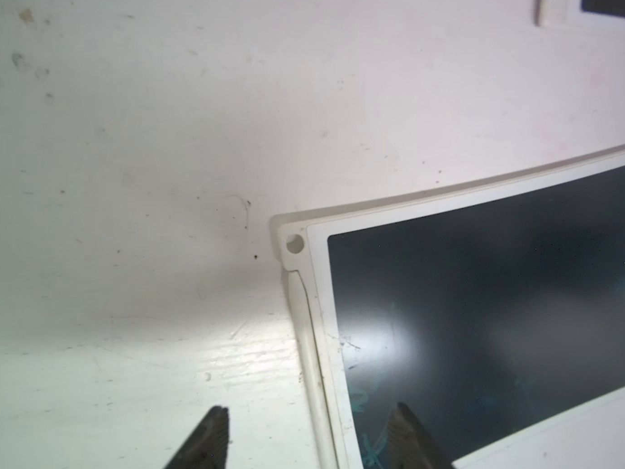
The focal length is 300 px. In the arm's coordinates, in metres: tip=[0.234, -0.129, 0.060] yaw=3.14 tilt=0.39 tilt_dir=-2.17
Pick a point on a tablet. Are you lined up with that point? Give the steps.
Tablet: pixel (483, 301)
Where the gripper would land: (285, 342)
Offset right in the picture ≈ 0.111 m
Offset up in the picture ≈ 0.010 m
Picture right, in the arm's axes = (cos(yaw), sin(yaw)) = (cos(3.14), sin(3.14)) = (-1.000, 0.002)
Picture up, in the arm's axes = (-sin(yaw), cos(yaw)) = (-0.002, -1.000)
Move = offset right × picture right + offset up × picture up = 0.111 × (-1.000, 0.002) + 0.010 × (-0.002, -1.000) = (-0.111, -0.010) m
Goal = tip + move = (0.234, -0.129) + (-0.111, -0.010) = (0.123, -0.139) m
Length of the move = √((-0.111)² + (-0.010)²) = 0.111 m
Lined up (within 0.02 m)? 0.111 ≥ 0.02, so no
